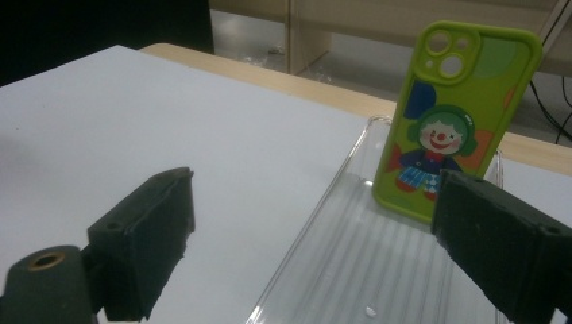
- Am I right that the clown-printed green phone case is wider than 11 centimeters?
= no
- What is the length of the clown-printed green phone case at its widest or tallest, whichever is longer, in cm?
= 14.9
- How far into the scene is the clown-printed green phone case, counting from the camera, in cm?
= 21.2
